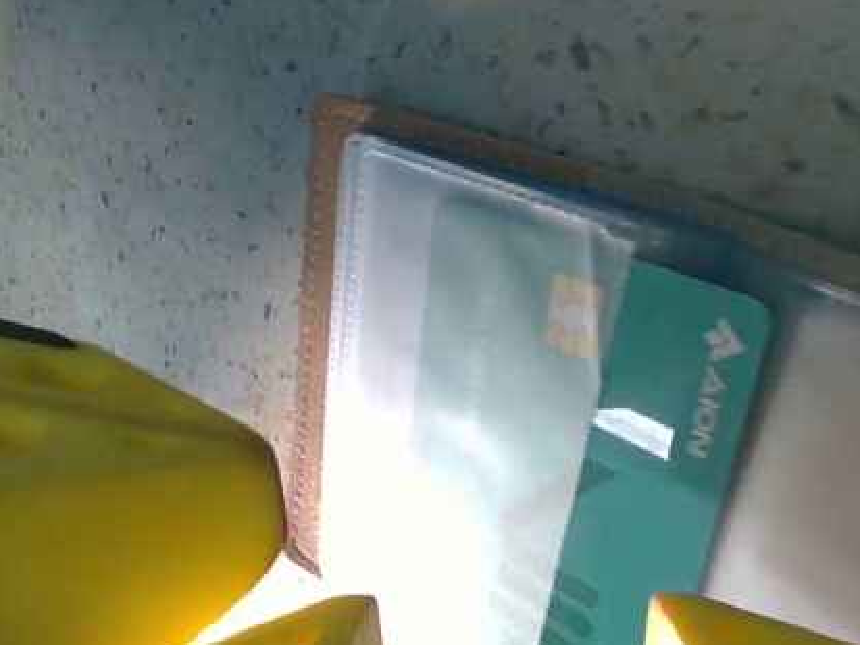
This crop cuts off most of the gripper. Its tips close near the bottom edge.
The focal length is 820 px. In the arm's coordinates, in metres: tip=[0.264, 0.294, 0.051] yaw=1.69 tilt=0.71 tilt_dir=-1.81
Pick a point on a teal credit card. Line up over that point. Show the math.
Teal credit card: pixel (654, 512)
Spot straight below the gripper: (633, 546)
Error right in the picture ≈ 0.003 m
Error up in the picture ≈ 0.006 m
Picture right, in the arm's axes = (cos(yaw), sin(yaw)) = (cos(1.69), sin(1.69)) = (-0.119, 0.993)
Picture up, in the arm's axes = (-sin(yaw), cos(yaw)) = (-0.993, -0.119)
Move = error right × picture right + error up × picture up = 0.003 × (-0.119, 0.993) + 0.006 × (-0.993, -0.119) = (-0.006, 0.002) m
Target = tip + move = (0.264, 0.294) + (-0.006, 0.002) = (0.258, 0.296) m
Length of the move = √((-0.006)² + 0.002²) = 0.006 m
Lined up before the move (within 0.02 m)? 0.006 < 0.02, so yes
